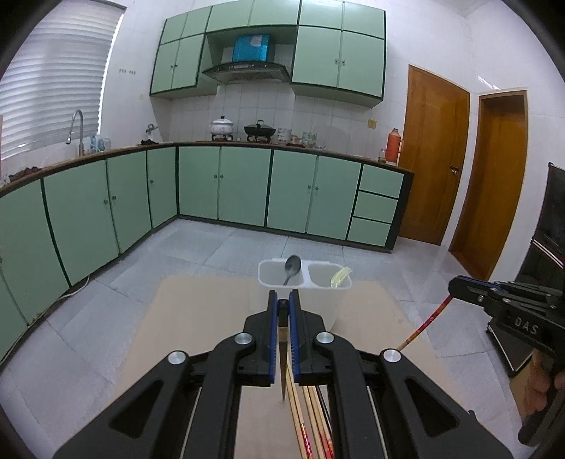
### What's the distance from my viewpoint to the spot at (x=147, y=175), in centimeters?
About 144.1 centimeters

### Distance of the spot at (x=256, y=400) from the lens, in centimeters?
About 24.7 centimeters

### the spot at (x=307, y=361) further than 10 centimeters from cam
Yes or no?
No

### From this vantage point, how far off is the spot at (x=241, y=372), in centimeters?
About 6.2 centimeters

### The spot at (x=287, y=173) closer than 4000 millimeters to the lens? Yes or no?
Yes

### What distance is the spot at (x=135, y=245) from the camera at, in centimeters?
About 147.9 centimeters

